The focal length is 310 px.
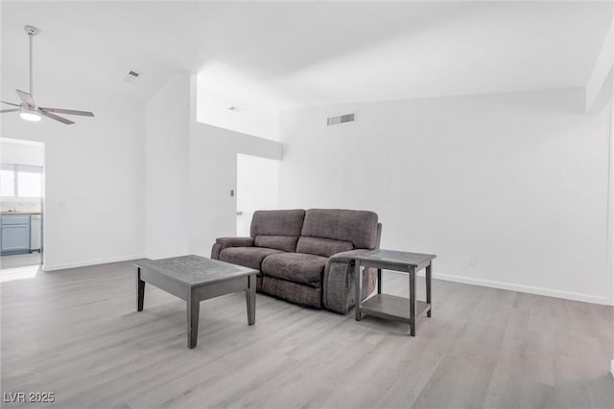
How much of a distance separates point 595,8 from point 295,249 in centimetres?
348

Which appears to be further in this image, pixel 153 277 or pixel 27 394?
pixel 153 277

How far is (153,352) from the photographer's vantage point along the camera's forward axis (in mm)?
2195

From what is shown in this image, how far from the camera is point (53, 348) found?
225 centimetres

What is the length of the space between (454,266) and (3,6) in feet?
19.4

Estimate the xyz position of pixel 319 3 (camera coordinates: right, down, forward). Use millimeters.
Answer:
(112, -1739, 2691)

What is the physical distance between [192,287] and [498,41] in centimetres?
344

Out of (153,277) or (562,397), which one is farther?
(153,277)

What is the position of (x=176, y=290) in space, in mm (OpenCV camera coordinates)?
(-1030, 679, 2451)

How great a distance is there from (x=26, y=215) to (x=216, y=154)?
407 cm

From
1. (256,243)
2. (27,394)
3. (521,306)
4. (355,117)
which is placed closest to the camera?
(27,394)

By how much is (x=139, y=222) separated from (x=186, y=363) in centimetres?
425

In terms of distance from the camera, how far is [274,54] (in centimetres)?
371

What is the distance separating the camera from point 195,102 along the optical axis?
184 inches

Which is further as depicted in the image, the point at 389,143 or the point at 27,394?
the point at 389,143

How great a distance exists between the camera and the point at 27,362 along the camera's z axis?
2049 millimetres

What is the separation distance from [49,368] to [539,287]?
15.7 feet

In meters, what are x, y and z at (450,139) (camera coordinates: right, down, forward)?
(1.99, -0.90, 4.32)

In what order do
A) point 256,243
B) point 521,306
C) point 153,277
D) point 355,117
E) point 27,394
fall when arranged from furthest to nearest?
point 355,117 > point 256,243 > point 521,306 > point 153,277 > point 27,394

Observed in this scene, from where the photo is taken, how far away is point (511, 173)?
3.90m

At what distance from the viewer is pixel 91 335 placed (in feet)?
8.08

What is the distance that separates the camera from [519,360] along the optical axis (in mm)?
2170

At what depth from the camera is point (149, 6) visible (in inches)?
117
